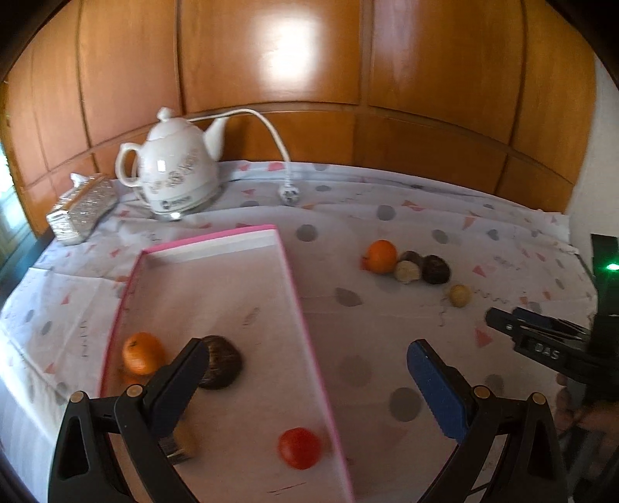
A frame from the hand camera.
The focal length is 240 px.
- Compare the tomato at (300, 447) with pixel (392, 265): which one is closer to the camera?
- the tomato at (300, 447)
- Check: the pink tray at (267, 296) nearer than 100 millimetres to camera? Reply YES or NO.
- NO
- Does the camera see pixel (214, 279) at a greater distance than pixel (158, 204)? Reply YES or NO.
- NO
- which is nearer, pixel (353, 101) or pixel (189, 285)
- pixel (189, 285)
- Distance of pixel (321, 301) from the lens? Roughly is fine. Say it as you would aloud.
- two hundred thirty-seven millimetres
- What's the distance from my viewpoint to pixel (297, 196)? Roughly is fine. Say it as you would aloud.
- three hundred eighty-six millimetres
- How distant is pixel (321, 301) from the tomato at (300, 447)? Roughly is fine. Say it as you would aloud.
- one hundred forty-four millimetres
